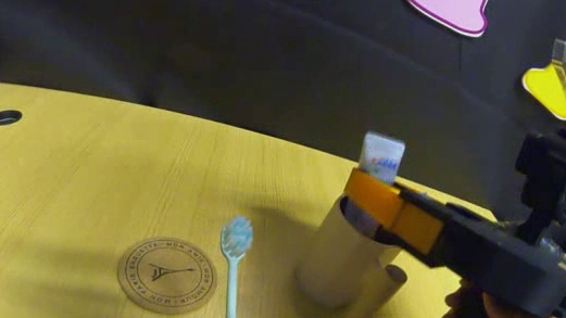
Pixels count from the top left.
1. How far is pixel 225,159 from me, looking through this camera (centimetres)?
50.8 centimetres
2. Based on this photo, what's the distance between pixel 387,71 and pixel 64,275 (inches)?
20.8 inches
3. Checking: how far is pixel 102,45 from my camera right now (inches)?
18.5 inches
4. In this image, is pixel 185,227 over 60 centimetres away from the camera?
No
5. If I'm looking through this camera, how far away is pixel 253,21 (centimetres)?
47.4 centimetres
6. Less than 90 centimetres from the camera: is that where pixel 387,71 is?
Yes
